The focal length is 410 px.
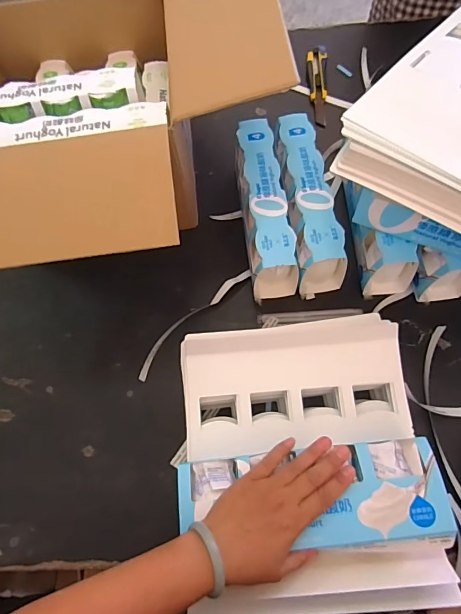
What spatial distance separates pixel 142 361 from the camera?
602 mm

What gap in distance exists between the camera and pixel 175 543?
36.3 centimetres

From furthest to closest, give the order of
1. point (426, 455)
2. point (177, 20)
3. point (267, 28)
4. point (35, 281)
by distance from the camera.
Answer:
point (35, 281)
point (177, 20)
point (267, 28)
point (426, 455)

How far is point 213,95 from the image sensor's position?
1.661 ft

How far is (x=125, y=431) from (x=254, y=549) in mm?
267

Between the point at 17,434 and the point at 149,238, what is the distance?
34.5cm

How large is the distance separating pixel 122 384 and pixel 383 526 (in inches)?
14.97

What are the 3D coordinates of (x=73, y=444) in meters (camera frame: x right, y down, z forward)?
(-0.218, 0.191, 0.564)

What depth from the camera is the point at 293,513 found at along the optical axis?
385mm

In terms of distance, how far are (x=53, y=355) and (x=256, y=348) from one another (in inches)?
12.47

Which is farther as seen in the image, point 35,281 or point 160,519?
point 35,281

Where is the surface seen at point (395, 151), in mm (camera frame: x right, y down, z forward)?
(177, -167, 440)

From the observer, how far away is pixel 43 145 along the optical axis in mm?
525

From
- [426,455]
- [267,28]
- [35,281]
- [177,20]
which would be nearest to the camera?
[426,455]

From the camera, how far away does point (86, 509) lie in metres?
0.529

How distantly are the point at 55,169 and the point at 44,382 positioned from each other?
0.302 meters

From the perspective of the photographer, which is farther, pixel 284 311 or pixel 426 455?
pixel 284 311

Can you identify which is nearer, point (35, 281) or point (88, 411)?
point (88, 411)

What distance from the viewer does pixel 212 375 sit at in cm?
52.2

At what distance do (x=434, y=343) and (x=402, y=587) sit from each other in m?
0.307

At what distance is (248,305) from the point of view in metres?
0.620

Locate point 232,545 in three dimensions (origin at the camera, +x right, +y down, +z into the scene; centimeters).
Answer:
(0.2, 21.1, 35.5)

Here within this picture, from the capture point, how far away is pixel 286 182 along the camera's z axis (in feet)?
2.070
